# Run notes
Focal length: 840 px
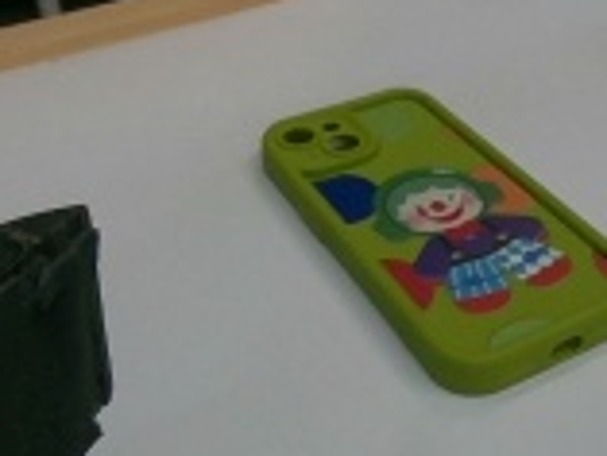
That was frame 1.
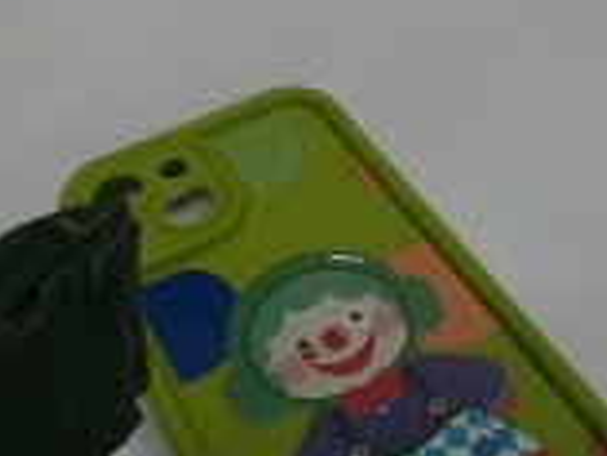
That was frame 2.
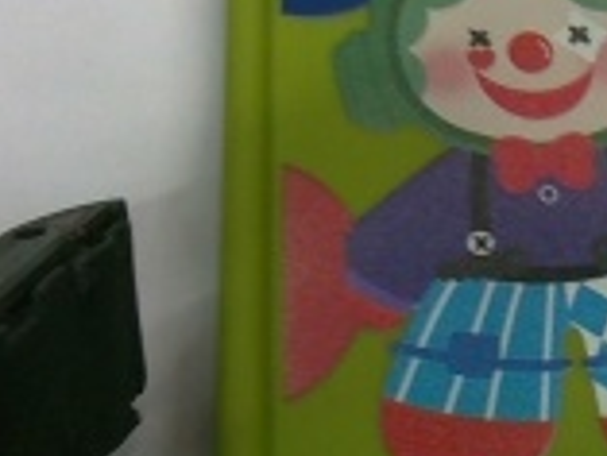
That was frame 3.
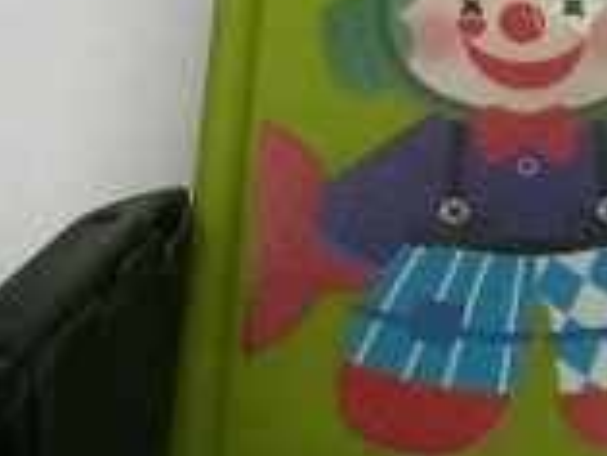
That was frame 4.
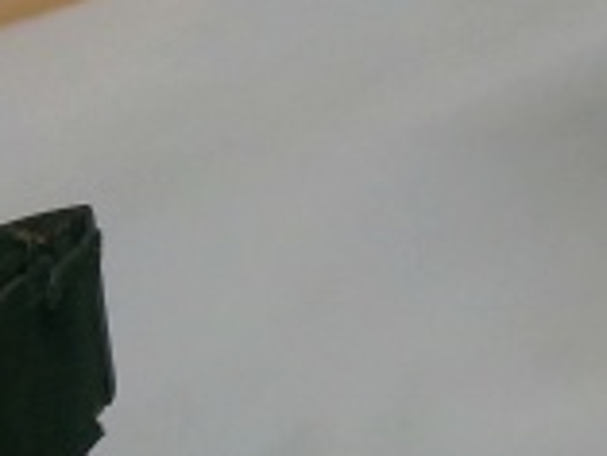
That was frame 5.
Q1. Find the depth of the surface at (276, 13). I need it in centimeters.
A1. 39.1

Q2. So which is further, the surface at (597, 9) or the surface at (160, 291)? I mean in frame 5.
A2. surface at (597, 9)

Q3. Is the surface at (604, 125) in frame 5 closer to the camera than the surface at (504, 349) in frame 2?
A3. no

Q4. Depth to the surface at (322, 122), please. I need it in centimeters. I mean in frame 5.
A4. 32.2

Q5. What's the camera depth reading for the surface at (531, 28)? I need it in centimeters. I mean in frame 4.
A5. 9.3

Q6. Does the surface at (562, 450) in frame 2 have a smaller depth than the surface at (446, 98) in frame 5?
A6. yes

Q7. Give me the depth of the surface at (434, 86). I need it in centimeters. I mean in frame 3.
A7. 10.3

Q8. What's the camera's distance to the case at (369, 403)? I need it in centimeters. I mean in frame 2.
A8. 16.9

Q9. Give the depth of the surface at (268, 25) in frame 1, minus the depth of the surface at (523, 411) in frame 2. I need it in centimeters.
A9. 27.7

